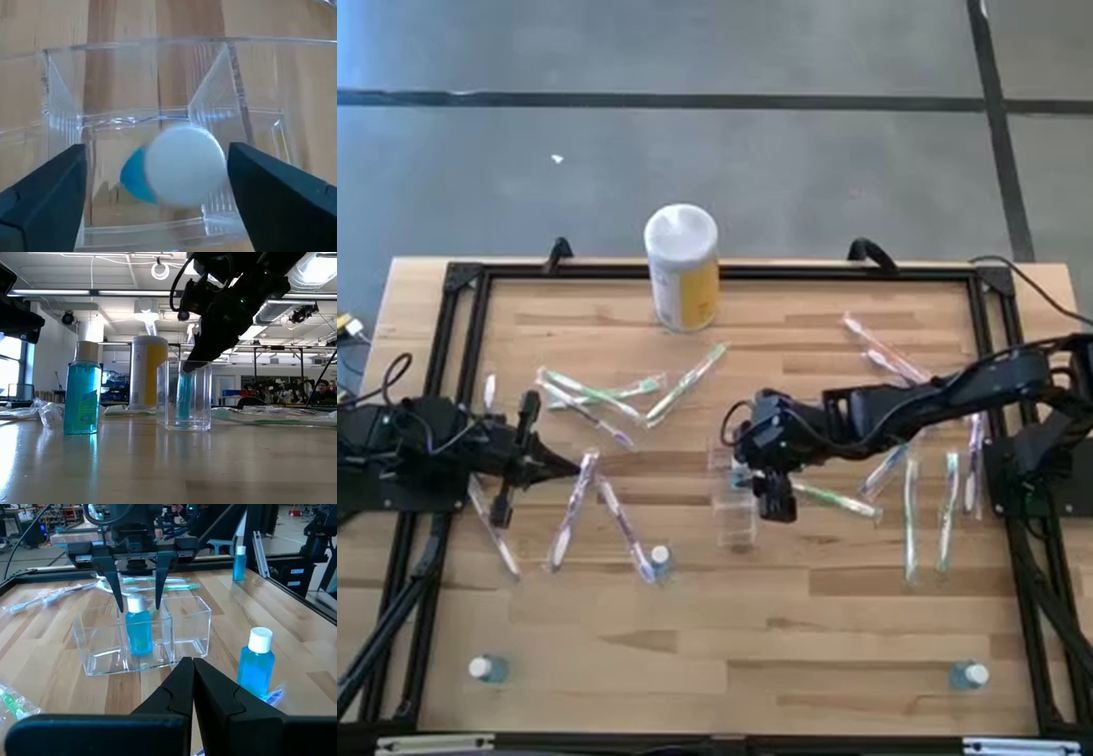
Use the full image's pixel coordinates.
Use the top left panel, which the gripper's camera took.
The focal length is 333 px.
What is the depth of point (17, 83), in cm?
19.4
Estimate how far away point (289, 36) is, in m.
0.207
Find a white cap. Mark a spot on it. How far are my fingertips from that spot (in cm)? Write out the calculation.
Where the fingertips would meet: pixel (164, 154), depth ≈ 10.9 cm
White cap: pixel (184, 163), depth ≈ 8.4 cm
Ahead = object depth - fingertip depth = 8.4 - 10.9 = -2.5 cm
Right of the fingertips ≈ 0.3 cm
Down from the fingertips ≈ -0.2 cm
Straight-line distance = √(ahead² + right² + down²) = √((-2.5)² + 0.3² + (-0.2)²) = 2.5 cm
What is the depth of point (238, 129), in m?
0.184
